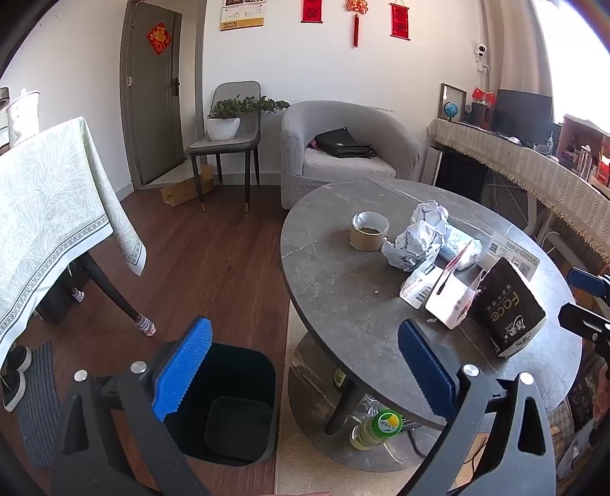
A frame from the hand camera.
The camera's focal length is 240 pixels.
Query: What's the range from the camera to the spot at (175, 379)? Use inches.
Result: 2.7
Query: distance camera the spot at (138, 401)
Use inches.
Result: 1.8
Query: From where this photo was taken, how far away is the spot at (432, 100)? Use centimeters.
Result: 126.8
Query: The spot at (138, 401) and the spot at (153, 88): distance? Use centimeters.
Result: 270.0
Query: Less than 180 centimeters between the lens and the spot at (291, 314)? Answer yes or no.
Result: Yes.
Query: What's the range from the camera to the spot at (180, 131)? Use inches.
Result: 88.0
